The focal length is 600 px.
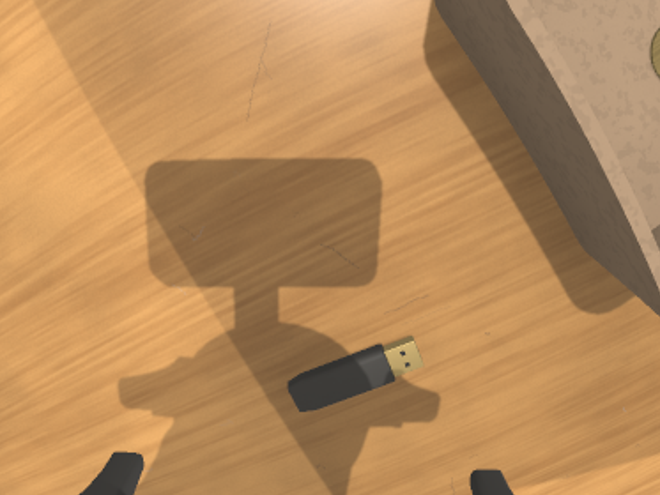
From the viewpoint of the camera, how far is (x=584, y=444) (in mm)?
244

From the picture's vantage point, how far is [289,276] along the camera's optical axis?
0.696 ft

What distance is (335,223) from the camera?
0.21m

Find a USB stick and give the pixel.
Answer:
[354,373]

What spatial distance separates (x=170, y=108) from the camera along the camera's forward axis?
0.19 meters

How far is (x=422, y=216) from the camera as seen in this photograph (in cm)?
20.6

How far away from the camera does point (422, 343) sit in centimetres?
22.3

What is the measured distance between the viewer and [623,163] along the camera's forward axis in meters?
0.20

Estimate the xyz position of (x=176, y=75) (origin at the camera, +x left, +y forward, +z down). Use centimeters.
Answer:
(5.0, 18.7, -5.7)

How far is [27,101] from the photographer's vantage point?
18.7 cm
